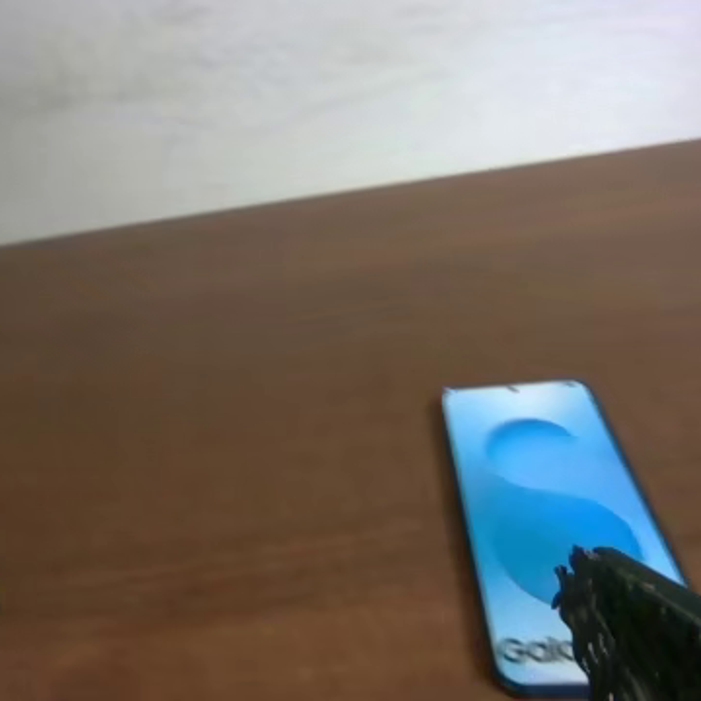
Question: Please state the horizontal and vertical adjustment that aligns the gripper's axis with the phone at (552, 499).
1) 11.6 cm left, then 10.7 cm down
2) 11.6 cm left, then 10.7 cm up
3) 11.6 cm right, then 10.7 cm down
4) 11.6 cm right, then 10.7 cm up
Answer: 3)

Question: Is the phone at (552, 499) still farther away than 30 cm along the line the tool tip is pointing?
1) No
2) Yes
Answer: 1)

